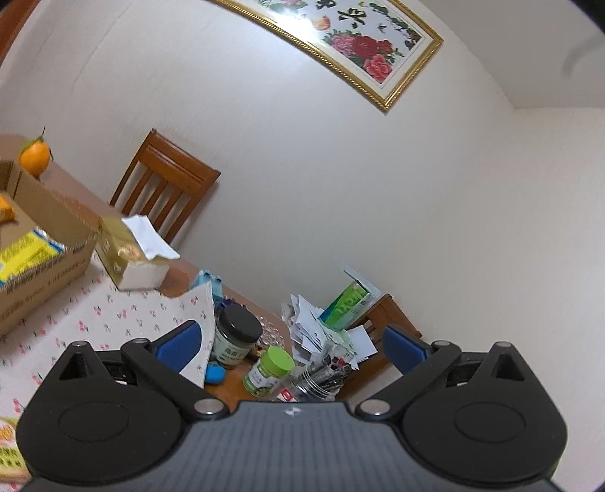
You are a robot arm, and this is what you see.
Q1. Who is nearer to the camera, the surface at 75,348 or the surface at 493,226?
A1. the surface at 75,348

Q2. Estimate the camera's range to the surface at 241,186.
A2. 121.5 centimetres

Q3. The surface at 93,158 is less than 300 centimetres from camera, true?
A3. yes

